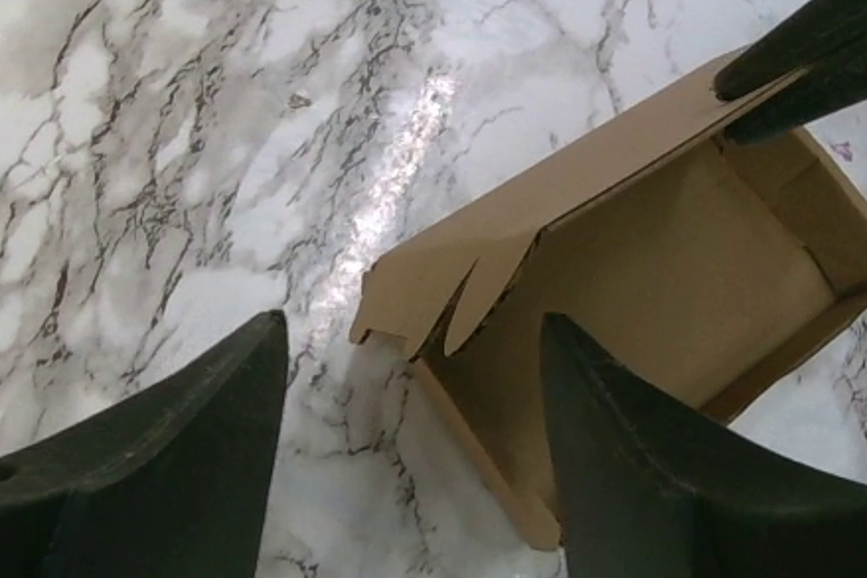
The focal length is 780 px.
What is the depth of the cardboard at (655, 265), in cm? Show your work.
Actual size ~ 13.3 cm
Opposite edges: (445, 418), (818, 148)
Apparent size = sqrt((818 - 445)**2 + (418 - 148)**2) = 460 px
Depth = focal length * actual size / apparent size = 780 * 13.3 / 460 = 22.6 cm
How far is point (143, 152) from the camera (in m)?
0.225
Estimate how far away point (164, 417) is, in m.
0.093
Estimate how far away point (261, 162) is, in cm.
22.9
